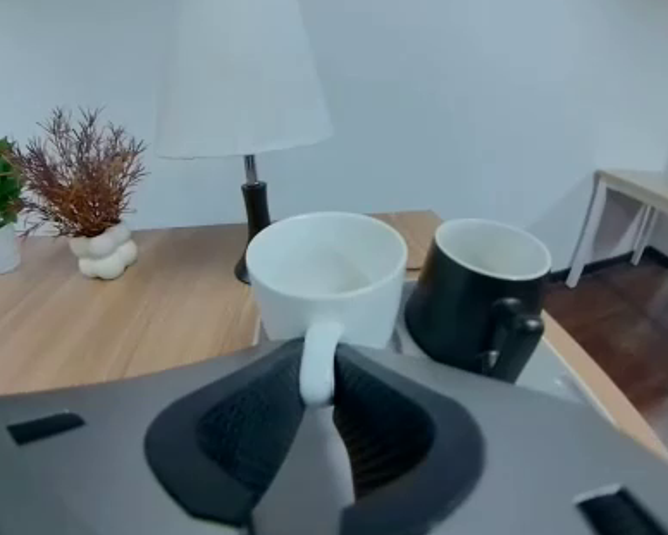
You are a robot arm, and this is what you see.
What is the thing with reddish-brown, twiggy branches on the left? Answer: It is a dried-looking or artificial plant in a bumpy white pot.
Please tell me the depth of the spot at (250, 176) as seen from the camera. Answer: The camera is 309 mm from the spot at (250, 176).
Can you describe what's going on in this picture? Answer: A gripper with black fingers is at the handle of a white cup, with a black mug that is pale inside just to the right. Behind them, a lamp with a white shade and some potted plants stand on a wooden table against a pale wall. Another table with white legs stands on a dark reddish-brown floor at the far right.
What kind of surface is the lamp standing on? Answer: A light wooden tabletop.
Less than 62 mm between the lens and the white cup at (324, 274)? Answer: No.
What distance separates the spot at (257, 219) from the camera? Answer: The spot at (257, 219) sits about 340 mm away.
